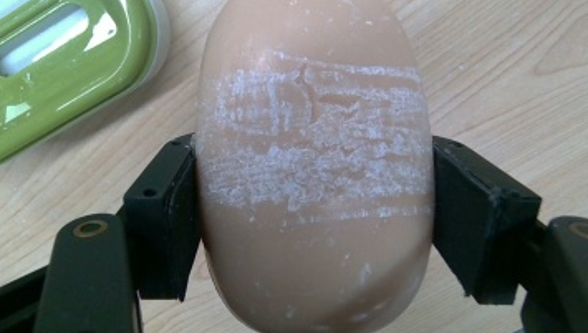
Prompt: what is distance between the spot at (471, 307) and the spot at (413, 320)
(Unit: cm) Use a full sentence.
Response: The Euclidean distance from the spot at (471, 307) to the spot at (413, 320) measures 3.1 centimeters.

Prompt: what is distance between the spot at (497, 42) and the spot at (171, 231)
(Unit: cm) Use a full sentence.
Response: The Euclidean distance from the spot at (497, 42) to the spot at (171, 231) measures 14.7 centimeters.

Prompt: what is distance between the spot at (580, 262) and the spot at (499, 315)
(Unit: cm) Use a full sentence.
Response: The Euclidean distance from the spot at (580, 262) to the spot at (499, 315) measures 16.6 centimeters.

Prompt: Distance of the spot at (413, 320) from the lens? (Unit: cm) Tell me briefly.
Response: The spot at (413, 320) is at a depth of 19.7 centimeters.

Prompt: Could you figure out which of the spot at (471, 307) and the spot at (171, 231) is farther away? Use a full sentence.
Response: Between the spot at (471, 307) and the spot at (171, 231), the more distant from the lens is the spot at (471, 307).

Prompt: From where this photo was taken, how far away is the spot at (497, 42)? (Unit: cm) Use a full sentence.
Response: As far as I can tell, the spot at (497, 42) is 14.8 centimeters from the camera.

Prompt: What's the distance to the spot at (499, 315) from the camera position? (Unit: cm) Use a full sentence.
Response: The range from the camera to the spot at (499, 315) is 20.0 centimeters.

Prompt: At what distance from the camera does the spot at (580, 262) appear? (Unit: cm) Use a full sentence.
Response: Measured from the camera, the spot at (580, 262) is 6.1 centimeters away.

